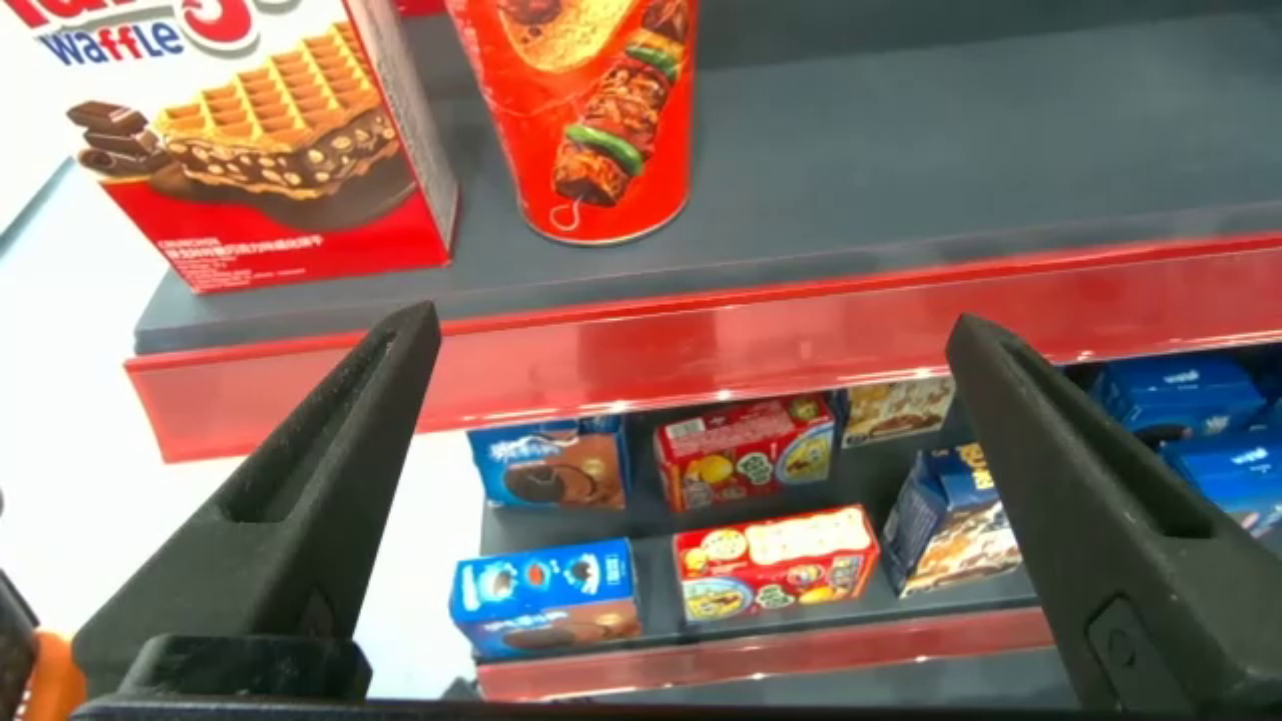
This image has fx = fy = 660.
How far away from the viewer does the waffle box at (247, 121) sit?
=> The waffle box at (247, 121) sits about 19.5 cm away.
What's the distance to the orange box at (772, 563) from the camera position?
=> Estimated at 45.4 cm.
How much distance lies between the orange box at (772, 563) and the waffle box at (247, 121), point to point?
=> They're about 39.4 cm apart.
